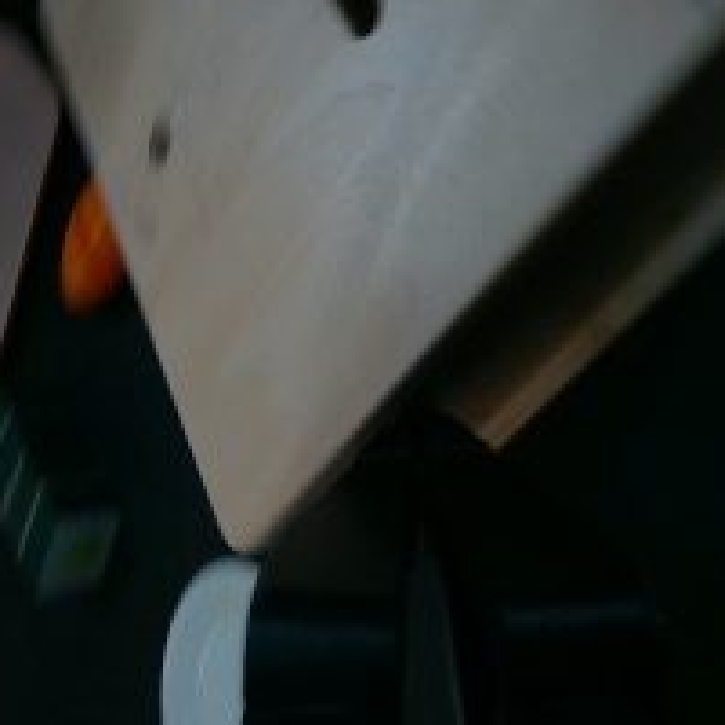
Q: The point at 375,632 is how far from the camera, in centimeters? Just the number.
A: 7.1
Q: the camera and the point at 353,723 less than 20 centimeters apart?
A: yep
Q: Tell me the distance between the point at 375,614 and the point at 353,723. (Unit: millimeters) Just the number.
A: 10
